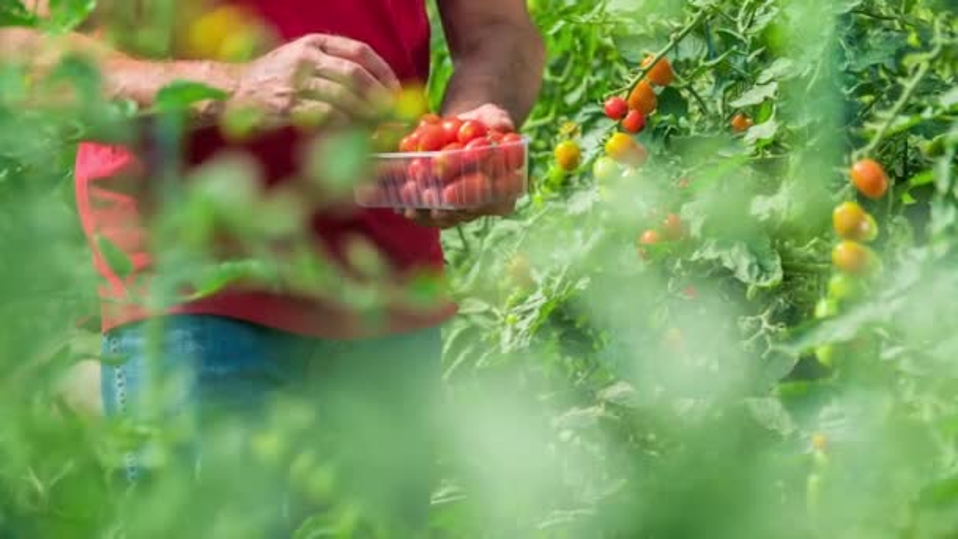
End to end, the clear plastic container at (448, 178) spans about 0.18 metres.
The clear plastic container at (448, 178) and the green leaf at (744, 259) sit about 0.35 metres from each other.
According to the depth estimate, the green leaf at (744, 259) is 2.64 metres from the camera.
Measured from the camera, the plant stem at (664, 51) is 2.82 metres away.
